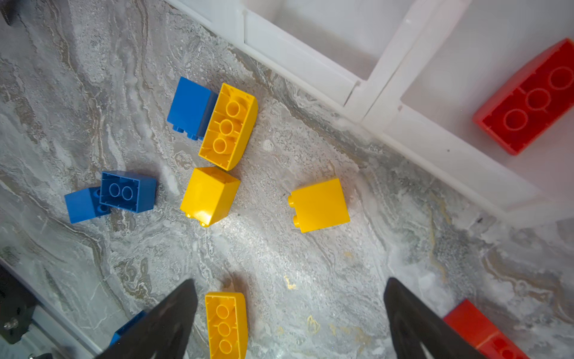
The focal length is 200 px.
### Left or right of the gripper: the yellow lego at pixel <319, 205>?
right

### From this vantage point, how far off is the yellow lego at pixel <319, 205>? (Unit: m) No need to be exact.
0.16 metres

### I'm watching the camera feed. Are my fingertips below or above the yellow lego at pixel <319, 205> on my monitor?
below

